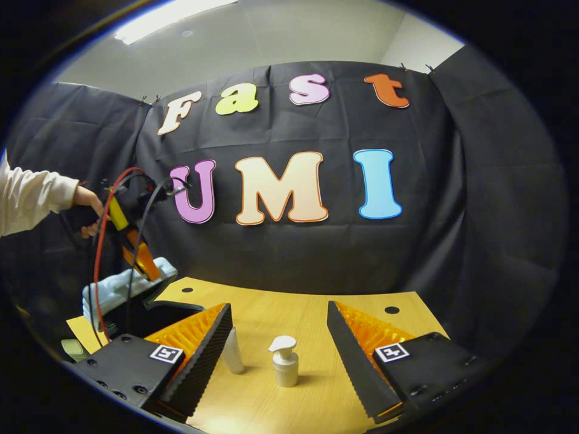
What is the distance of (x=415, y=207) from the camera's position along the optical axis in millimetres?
641

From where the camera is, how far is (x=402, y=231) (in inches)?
25.64

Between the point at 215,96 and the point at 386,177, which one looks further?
the point at 215,96

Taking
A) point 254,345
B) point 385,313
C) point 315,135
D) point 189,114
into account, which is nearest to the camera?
point 254,345

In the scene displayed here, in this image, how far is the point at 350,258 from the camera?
69.5 centimetres

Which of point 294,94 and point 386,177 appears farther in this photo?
point 294,94

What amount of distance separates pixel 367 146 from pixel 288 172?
0.35 meters

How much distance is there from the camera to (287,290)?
763mm

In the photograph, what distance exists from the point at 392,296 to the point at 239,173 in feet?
2.82

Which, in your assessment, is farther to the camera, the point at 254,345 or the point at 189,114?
the point at 189,114

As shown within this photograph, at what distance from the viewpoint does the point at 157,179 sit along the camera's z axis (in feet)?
2.74

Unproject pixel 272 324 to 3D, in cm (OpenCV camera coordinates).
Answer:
(-5.0, 39.1, 52.8)

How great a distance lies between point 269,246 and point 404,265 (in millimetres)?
563

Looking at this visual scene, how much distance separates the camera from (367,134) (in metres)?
0.70

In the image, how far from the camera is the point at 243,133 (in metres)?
0.82

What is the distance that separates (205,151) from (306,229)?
2.089ft

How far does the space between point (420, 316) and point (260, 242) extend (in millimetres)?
689

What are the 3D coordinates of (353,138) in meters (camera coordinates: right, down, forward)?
(0.267, -0.370, 0.714)

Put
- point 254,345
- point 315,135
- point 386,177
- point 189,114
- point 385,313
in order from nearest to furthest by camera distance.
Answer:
point 254,345 < point 385,313 < point 386,177 < point 315,135 < point 189,114

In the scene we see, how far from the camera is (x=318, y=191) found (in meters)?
0.72

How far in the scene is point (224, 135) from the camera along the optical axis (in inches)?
32.66

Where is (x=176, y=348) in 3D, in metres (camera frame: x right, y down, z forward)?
(-0.060, 0.080, 0.067)

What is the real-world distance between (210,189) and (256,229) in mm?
294
